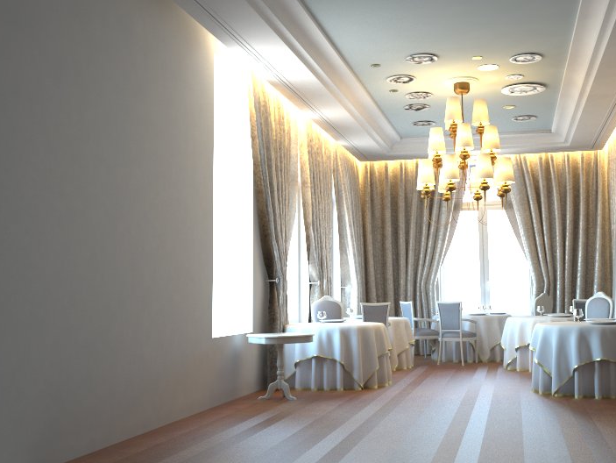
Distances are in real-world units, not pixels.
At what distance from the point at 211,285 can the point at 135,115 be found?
241cm

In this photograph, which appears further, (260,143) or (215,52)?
(260,143)

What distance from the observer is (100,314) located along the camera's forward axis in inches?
257

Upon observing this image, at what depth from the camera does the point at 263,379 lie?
10534 mm

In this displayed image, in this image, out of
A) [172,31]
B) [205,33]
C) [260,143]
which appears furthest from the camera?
[260,143]

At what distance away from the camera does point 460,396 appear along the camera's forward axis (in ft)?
30.3

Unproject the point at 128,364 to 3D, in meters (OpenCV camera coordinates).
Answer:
(-1.57, 1.16, 6.96)

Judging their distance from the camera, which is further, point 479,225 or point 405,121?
point 479,225

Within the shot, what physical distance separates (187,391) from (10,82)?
3874mm

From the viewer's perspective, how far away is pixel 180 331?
803cm

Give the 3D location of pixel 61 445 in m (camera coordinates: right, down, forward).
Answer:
(-1.83, 1.59, 5.95)

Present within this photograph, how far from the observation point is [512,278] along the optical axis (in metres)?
22.1

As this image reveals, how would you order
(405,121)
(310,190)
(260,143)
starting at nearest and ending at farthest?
(260,143), (310,190), (405,121)

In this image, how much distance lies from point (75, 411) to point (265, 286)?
481cm

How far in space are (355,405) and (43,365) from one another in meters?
3.94

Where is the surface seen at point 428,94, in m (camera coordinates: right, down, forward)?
(1.85, -2.12, 11.87)

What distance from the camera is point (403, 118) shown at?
13.6 m

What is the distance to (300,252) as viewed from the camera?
13.0m

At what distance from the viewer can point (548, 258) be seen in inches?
602

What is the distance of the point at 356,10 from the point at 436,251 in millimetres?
8182

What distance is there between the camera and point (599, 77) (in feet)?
33.1

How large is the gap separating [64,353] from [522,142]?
36.3 feet

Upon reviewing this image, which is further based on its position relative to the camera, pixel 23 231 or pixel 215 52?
pixel 215 52
